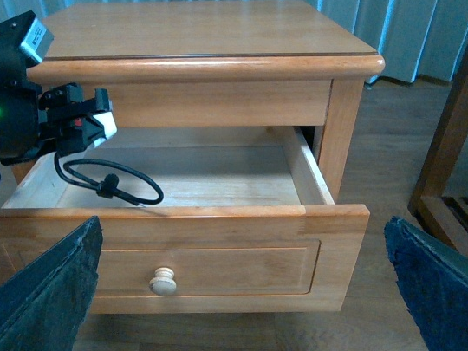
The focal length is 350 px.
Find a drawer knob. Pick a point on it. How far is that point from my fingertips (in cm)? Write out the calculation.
Where the fingertips would meet: pixel (236, 224), depth: about 10.0 cm
Drawer knob: pixel (161, 285), depth: about 32.3 cm
Ahead = object depth - fingertip depth = 32.3 - 10.0 = 22.3 cm
Right of the fingertips: about -5.3 cm
Down from the fingertips: about 10.7 cm
Distance = sqrt(ahead^2 + right^2 + down^2) = sqrt(22.3^2 + (-5.3)^2 + 10.7^2) = 25.3 cm
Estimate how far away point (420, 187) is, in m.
0.881
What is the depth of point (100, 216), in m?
0.297
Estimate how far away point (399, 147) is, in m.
1.180
